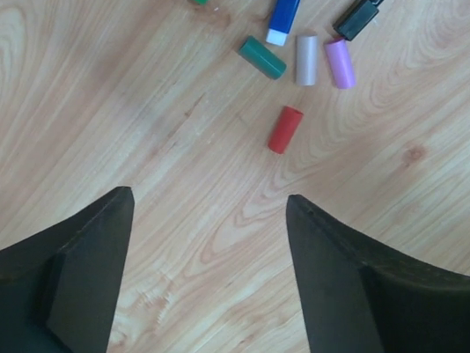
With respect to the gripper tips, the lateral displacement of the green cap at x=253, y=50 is 25 millimetres right.
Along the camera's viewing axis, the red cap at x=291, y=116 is 246 millimetres out.
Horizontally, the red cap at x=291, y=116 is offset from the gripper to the right.
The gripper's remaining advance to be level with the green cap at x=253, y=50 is 116 millimetres.
